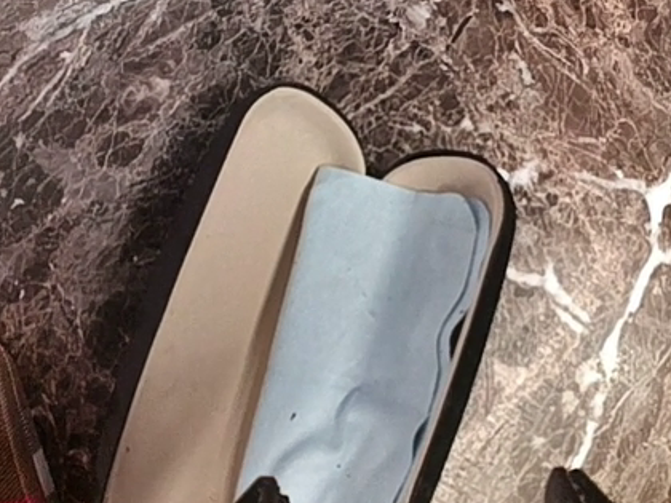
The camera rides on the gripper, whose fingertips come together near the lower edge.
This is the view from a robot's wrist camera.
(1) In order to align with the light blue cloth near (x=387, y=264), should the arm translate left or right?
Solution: left
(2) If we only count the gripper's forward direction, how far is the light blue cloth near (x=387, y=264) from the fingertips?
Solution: 10.1 cm
